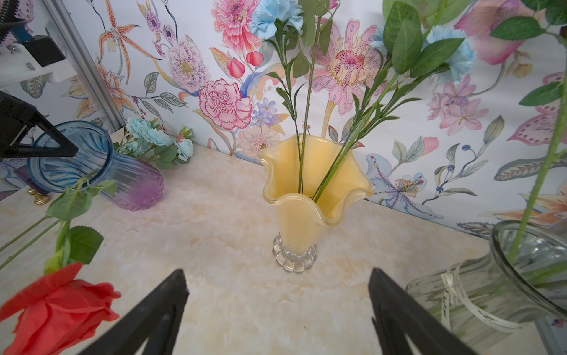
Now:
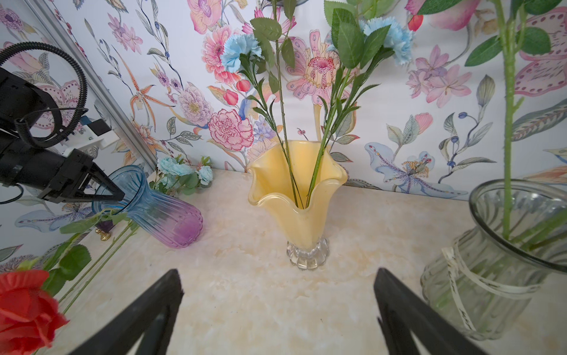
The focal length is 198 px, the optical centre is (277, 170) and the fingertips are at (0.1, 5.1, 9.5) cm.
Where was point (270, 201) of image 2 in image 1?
[290, 202]
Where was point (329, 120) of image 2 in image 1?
[358, 123]
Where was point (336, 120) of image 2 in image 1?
[368, 126]
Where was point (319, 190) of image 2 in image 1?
[348, 200]
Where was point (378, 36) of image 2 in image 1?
[446, 46]
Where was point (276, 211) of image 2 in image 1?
[288, 211]
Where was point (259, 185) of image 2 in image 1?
[274, 180]
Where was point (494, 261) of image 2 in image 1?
[492, 294]
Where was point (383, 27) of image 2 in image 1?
[453, 39]
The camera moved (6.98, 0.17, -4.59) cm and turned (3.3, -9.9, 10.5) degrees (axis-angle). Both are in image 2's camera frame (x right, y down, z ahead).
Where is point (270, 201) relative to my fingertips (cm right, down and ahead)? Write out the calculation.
In image 1: (290, 202)
Lens distortion: small
Without the rotation = (290, 202) rotated by (-3.3, 9.9, -10.5) degrees = (332, 209)
Disparity in x = 332 - 270 = 62 px
Pixels from centre = 332 - 277 = 55 px
Depth = (focal length * move right - pixels from centre * move ahead) / disparity = (198 * 6.98 - 55 * (-4.59)) / 62 = (1382.04 - (-252.45)) / 62 = 1634.49 / 62 = 26.4 cm
Right of the camera ~ -0.9 cm
Down from the camera ~ 3.8 cm
From the fingertips = (right, down, depth) - fingertips = (-0.9, 3.8, 26.4) - (0.1, 5.1, 9.5) = (-1.0, -1.3, 16.9) cm
Would the fingertips close on that exact spot? no
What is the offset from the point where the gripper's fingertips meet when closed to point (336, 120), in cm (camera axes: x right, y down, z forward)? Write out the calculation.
In image 1: (368, 126)
Lens distortion: small
Without the rotation = (368, 126) rotated by (-3.3, 9.9, -10.5) degrees = (402, 114)
Disparity in x = 402 - 336 = 66 px
Pixels from centre = 402 - 277 = 125 px
Depth = (focal length * move right - pixels from centre * move ahead) / disparity = (198 * 6.98 - 125 * (-4.59)) / 66 = (1382.04 - (-573.75)) / 66 = 1955.79 / 66 = 29.6 cm
Right of the camera ~ 8.9 cm
Down from the camera ~ -6.9 cm
From the fingertips = (right, down, depth) - fingertips = (8.9, -6.9, 29.6) - (0.1, 5.1, 9.5) = (8.8, -12.0, 20.1) cm
Would the fingertips close on that exact spot? no
